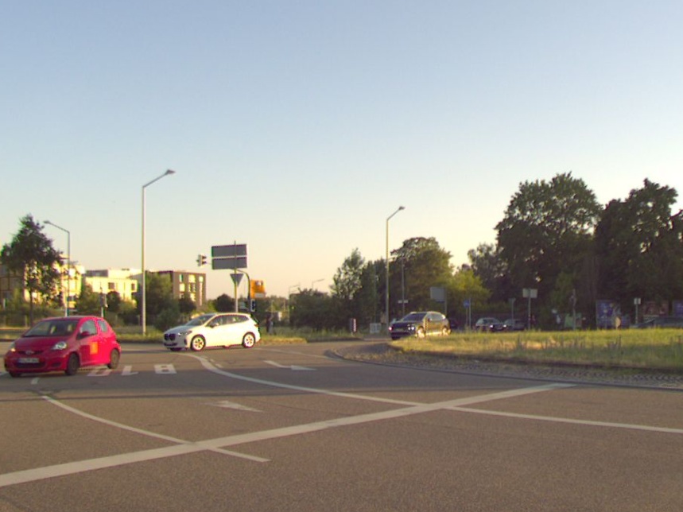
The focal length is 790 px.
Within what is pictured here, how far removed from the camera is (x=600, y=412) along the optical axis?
9.99m

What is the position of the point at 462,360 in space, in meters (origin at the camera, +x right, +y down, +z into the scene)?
(3.16, 2.65, 20.43)

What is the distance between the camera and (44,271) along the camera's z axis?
7672cm

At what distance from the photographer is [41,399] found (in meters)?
13.6

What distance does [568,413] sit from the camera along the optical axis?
10.1 metres

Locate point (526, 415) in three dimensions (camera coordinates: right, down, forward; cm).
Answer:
(235, 196, 986)

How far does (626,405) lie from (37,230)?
73.9m

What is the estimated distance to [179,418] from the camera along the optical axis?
10556 millimetres

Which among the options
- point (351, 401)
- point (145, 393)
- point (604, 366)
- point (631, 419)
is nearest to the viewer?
point (631, 419)

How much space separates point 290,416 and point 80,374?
11.2 m

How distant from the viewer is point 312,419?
10052 mm

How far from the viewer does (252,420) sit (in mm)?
10072

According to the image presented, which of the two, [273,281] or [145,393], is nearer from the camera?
[145,393]

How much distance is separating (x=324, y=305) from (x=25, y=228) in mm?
29222

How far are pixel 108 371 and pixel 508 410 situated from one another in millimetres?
13659

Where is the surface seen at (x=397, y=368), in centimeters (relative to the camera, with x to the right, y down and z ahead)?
(137, 267, 1917)

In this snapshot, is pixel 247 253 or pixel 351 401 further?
pixel 247 253

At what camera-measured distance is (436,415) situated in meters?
10.2

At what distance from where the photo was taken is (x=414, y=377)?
16282mm

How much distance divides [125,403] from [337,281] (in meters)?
61.6

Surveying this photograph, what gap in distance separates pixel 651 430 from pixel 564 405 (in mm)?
2471

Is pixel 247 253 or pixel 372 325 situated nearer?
pixel 247 253

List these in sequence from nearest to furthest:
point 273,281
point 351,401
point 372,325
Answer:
point 351,401, point 273,281, point 372,325
